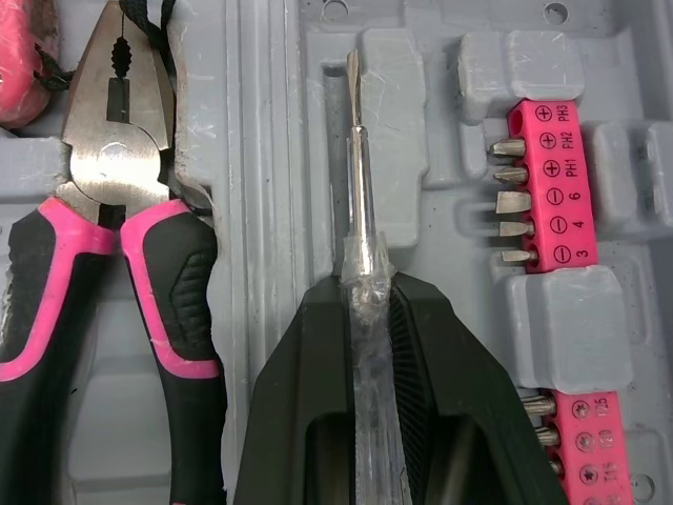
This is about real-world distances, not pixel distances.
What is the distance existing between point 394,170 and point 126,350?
81 mm

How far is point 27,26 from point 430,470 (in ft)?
0.444

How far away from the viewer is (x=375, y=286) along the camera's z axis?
9.2 cm

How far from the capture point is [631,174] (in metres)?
0.111

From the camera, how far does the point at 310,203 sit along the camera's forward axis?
0.104 metres

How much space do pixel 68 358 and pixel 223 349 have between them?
0.122ft

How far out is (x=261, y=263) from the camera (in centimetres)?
10.0

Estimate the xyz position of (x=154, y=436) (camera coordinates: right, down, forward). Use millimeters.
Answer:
(-44, 44, 99)

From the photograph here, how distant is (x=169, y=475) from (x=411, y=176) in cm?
9.4

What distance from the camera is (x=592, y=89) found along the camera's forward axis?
0.393 ft

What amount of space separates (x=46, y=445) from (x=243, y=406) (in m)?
0.047

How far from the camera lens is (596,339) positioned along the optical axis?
0.100 metres

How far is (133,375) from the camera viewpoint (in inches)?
3.97

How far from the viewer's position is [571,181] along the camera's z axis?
10.7 centimetres

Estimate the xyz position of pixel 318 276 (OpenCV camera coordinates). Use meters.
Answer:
(-0.004, 0.006, 0.101)

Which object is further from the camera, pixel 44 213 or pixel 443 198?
pixel 443 198

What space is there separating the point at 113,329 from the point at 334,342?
6.4 centimetres

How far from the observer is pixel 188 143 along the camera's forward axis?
10.4 centimetres

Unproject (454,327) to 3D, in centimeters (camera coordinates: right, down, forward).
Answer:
(2.1, 1.4, 7.4)
